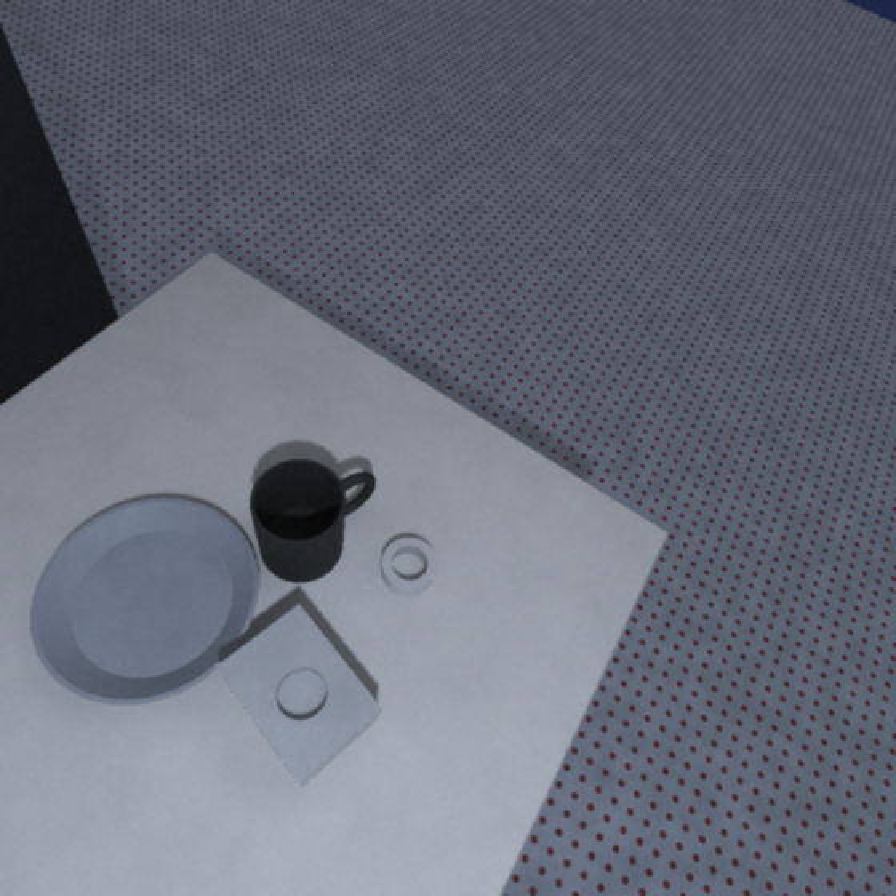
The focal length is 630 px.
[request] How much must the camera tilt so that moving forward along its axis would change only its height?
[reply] 32°
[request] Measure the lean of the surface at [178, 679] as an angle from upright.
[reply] 48°
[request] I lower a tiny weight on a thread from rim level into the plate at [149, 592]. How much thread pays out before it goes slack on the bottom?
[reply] 1.8 centimetres
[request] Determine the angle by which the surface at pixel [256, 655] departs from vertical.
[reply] 90°
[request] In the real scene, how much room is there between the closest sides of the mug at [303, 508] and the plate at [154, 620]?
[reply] 0.5 centimetres
